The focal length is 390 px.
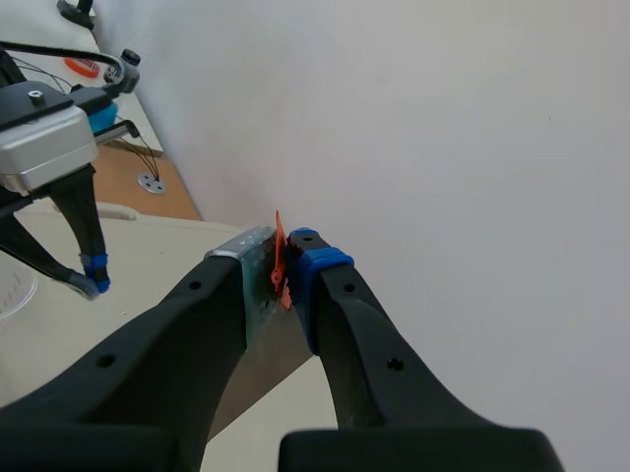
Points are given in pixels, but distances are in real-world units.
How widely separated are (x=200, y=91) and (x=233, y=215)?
1.221 ft

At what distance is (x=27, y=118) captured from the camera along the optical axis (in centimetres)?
19.2

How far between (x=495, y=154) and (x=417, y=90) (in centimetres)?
17.9

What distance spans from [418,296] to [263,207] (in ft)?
1.350

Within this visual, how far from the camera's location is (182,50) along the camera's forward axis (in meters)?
1.094

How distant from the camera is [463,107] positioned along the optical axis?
0.623 metres

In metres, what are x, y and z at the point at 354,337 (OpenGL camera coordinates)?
(0.006, -0.020, -0.073)

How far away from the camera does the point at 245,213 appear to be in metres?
0.918

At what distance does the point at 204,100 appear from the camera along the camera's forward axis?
1.029 metres

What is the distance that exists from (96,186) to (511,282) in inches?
33.04

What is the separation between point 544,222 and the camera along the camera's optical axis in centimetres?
55.3

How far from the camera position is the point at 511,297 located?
57.3cm

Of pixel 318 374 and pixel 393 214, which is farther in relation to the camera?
pixel 393 214

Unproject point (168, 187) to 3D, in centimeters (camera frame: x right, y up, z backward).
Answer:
(-39.9, 12.3, -100.7)

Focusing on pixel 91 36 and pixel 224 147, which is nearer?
pixel 224 147

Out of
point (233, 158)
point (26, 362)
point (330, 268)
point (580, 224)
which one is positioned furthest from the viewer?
point (233, 158)

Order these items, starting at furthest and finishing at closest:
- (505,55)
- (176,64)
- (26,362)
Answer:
(176,64) → (505,55) → (26,362)

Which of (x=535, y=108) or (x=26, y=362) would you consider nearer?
(x=26, y=362)

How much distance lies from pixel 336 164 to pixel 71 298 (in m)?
0.516

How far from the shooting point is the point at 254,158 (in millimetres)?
909

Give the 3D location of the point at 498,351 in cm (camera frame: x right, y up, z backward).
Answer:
(26.9, -17.8, -57.9)

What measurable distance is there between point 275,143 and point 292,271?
78.5 centimetres

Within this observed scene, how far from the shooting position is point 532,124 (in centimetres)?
56.5
